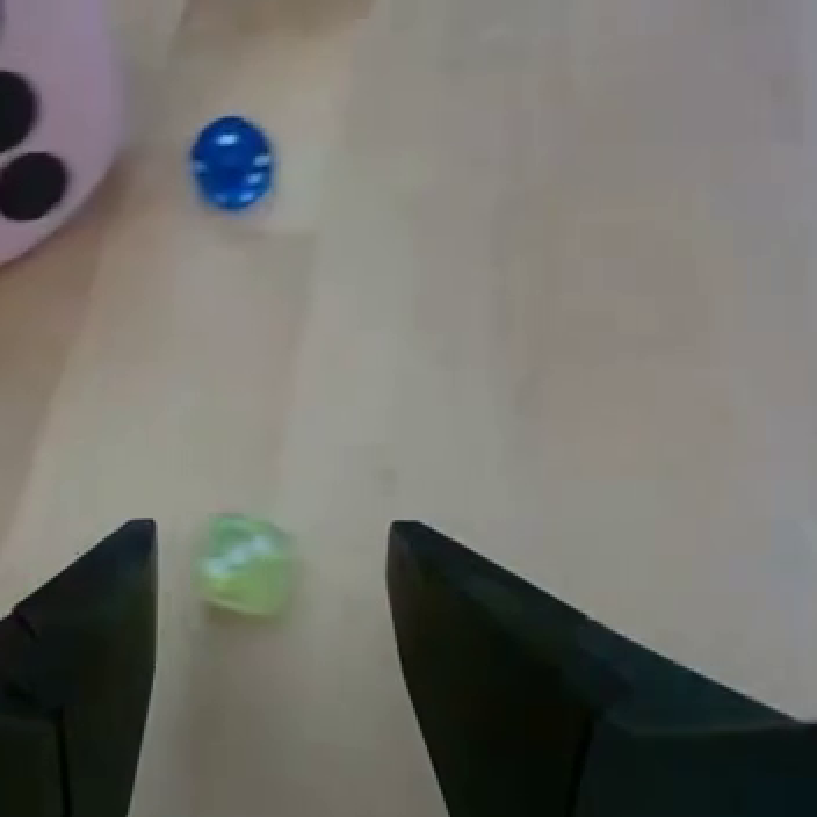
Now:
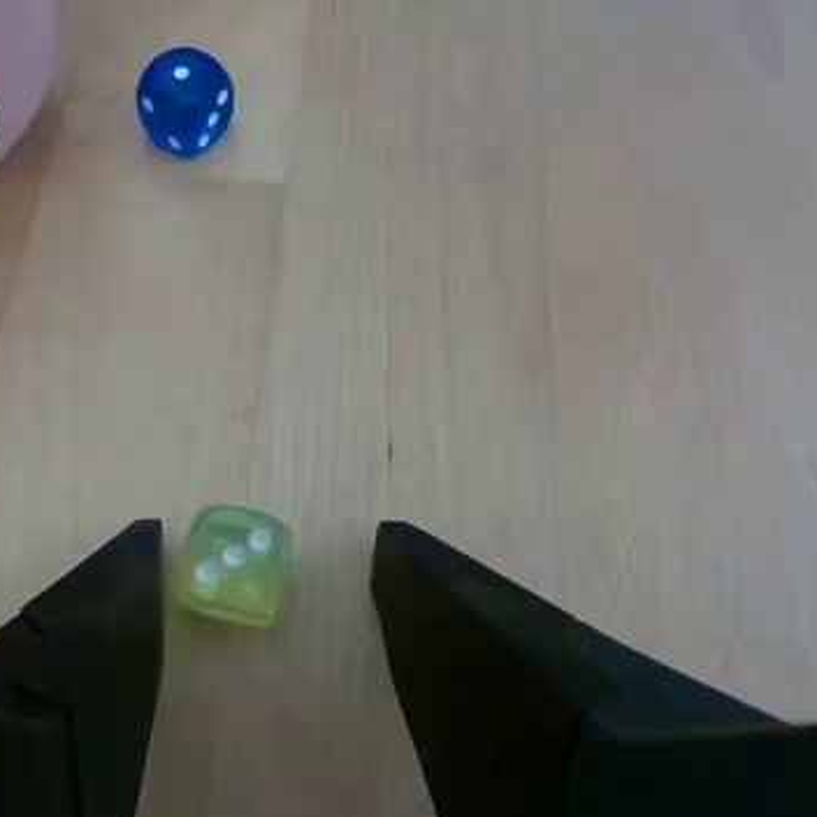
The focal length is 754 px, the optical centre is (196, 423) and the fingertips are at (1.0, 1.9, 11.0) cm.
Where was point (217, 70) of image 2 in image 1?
[257, 137]
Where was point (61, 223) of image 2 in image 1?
[124, 266]
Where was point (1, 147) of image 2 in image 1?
[73, 202]
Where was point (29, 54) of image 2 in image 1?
[97, 130]
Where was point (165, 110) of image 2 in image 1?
[214, 171]
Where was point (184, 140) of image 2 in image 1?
[230, 196]
